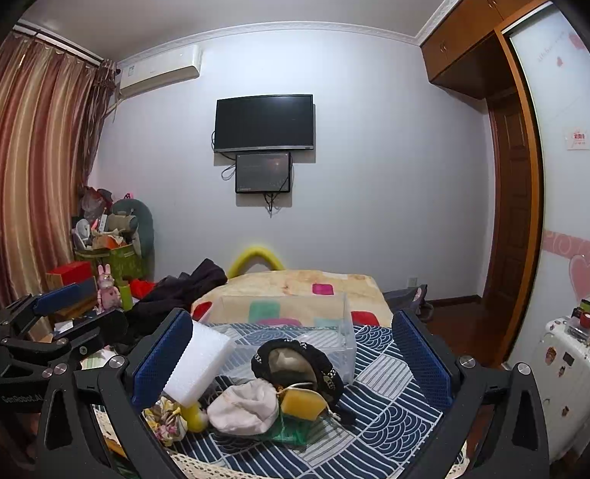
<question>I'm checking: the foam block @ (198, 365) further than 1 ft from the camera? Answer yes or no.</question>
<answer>no</answer>
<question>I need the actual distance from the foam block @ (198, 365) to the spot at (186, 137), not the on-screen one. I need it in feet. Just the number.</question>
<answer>6.1</answer>
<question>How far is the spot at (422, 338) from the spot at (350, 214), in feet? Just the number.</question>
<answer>5.5</answer>
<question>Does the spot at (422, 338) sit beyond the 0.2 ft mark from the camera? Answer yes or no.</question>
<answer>yes</answer>
